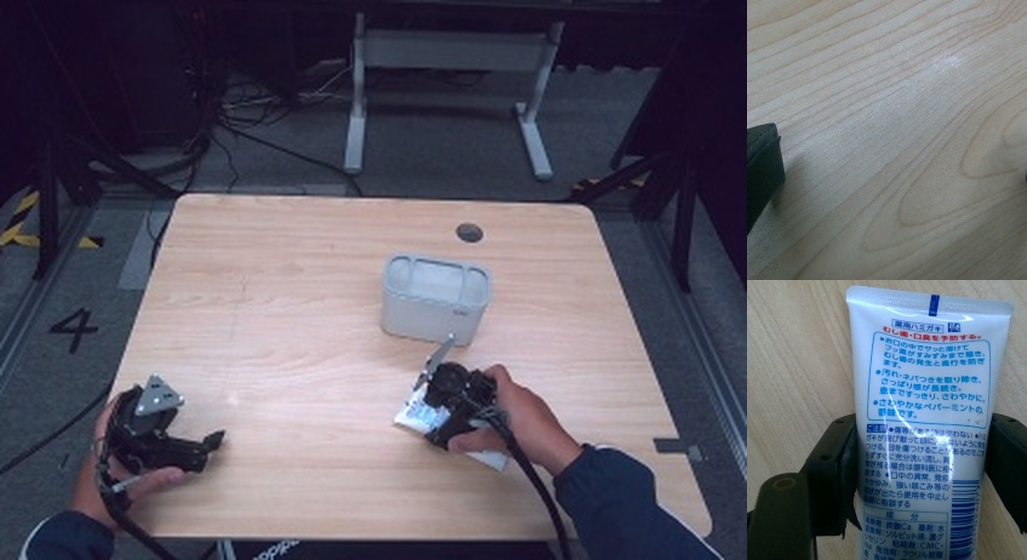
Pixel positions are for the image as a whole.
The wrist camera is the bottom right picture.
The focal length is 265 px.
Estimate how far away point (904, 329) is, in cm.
8.0
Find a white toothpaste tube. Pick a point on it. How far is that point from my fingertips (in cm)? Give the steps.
Where the fingertips would meet: at (922, 430), depth ≈ 11.2 cm
White toothpaste tube: at (926, 378), depth ≈ 7.9 cm
Ahead = object depth − fingertip depth = 7.9 − 11.2 = -3.3 cm
Right of the fingertips ≈ -0.1 cm
Down from the fingertips ≈ -1.7 cm
Distance = √(ahead² + right² + down²) = √((-3.3)² + (-0.1)² + (-1.7)²) = 3.7 cm
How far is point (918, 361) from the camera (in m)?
0.079
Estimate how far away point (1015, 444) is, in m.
0.073
